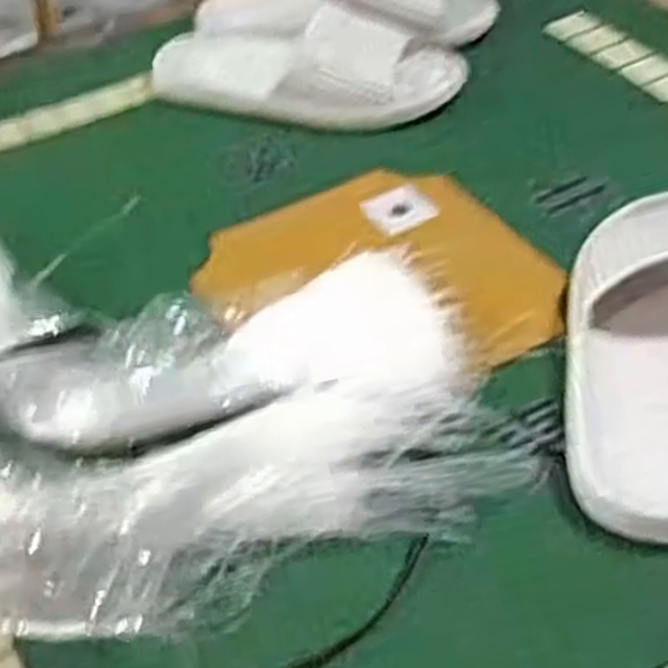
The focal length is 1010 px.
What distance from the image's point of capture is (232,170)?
0.824m

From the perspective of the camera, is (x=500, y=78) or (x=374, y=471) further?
(x=500, y=78)

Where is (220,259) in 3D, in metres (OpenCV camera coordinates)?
(-0.082, -0.053, 0.721)

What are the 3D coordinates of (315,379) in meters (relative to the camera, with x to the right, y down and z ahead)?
(-0.011, 0.027, 0.593)

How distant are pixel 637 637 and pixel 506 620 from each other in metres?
0.069

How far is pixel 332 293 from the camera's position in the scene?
0.636 metres

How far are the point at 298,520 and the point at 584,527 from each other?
0.156 metres

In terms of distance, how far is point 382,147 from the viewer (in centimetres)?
83.1

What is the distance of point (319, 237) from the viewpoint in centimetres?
72.2

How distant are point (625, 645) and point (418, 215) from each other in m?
0.345

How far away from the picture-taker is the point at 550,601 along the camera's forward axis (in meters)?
0.539

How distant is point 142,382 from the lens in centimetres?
58.7

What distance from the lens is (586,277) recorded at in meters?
0.672

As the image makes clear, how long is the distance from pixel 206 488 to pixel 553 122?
0.448 m

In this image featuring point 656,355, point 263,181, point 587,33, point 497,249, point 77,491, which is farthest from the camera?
point 587,33

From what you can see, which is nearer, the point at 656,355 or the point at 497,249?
the point at 656,355

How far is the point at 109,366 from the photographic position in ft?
1.956

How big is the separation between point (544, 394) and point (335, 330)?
131 millimetres

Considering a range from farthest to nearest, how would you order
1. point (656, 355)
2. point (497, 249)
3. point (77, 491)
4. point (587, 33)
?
point (587, 33) > point (497, 249) > point (656, 355) > point (77, 491)

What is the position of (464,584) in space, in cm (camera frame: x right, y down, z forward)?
(6.8, 13.1, 53.4)

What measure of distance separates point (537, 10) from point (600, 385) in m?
0.450

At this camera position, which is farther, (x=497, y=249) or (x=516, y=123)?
(x=516, y=123)

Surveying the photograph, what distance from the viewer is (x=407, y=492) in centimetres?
55.0
